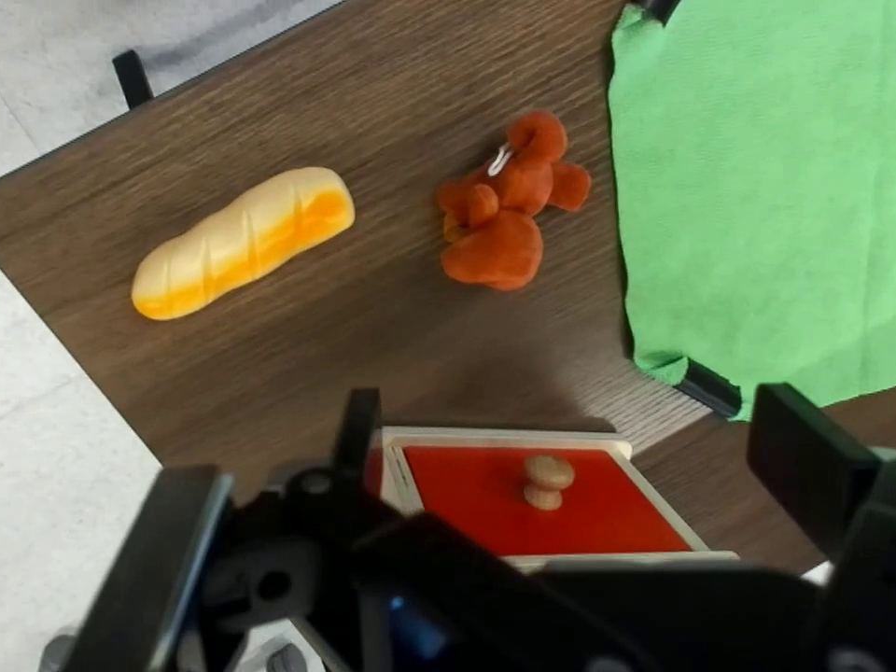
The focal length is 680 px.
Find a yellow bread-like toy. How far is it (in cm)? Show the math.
Location: (245, 243)
Opposite edges: (132, 304), (344, 183)
Apparent size = √((344 − 132)² + (304 − 183)²) = 244 px
True size ≈ 10.1 cm
Depth = focal length × true size ÷ apparent size = 680 × 10.1 ÷ 244 = 28.1 cm
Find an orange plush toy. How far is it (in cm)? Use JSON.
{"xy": [500, 220], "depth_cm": 29.6}
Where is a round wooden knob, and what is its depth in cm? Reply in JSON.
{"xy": [548, 481], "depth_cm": 31.0}
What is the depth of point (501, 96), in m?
0.310
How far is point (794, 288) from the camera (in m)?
0.377
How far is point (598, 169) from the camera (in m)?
0.333
